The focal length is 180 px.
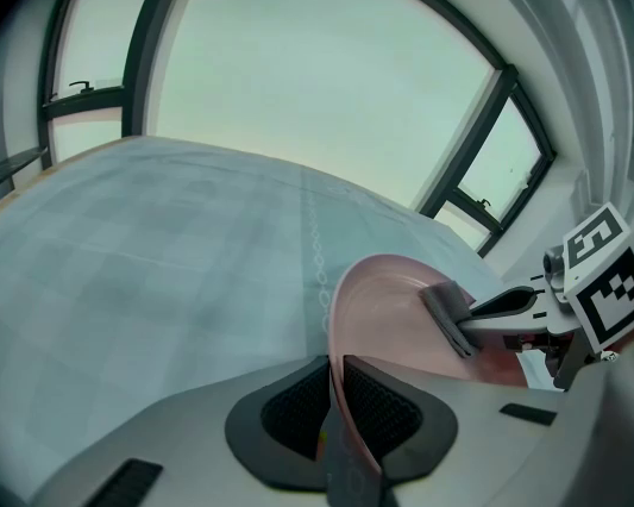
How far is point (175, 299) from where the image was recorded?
11.3cm

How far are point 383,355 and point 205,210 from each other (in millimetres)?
251

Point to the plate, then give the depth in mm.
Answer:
(387, 306), 161 mm

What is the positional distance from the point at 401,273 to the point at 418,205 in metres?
0.970

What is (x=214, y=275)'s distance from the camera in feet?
0.464

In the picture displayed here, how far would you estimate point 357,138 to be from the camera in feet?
2.426

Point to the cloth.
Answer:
(446, 317)

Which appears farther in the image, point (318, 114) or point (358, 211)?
point (318, 114)

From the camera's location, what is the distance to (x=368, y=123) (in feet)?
2.287

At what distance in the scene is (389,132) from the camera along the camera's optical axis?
722 mm

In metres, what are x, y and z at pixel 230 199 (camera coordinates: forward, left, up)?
(0.245, 0.125, 0.078)

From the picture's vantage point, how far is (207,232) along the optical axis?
178 millimetres

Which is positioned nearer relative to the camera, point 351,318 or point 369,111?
point 351,318

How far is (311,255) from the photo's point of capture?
0.206 meters

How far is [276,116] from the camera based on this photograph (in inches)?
26.38

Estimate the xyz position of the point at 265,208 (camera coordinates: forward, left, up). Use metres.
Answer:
(0.256, 0.074, 0.065)

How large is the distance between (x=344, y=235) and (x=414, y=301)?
142 millimetres

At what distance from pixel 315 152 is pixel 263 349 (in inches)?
33.32

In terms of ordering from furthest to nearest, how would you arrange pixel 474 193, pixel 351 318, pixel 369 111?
pixel 474 193 > pixel 369 111 > pixel 351 318
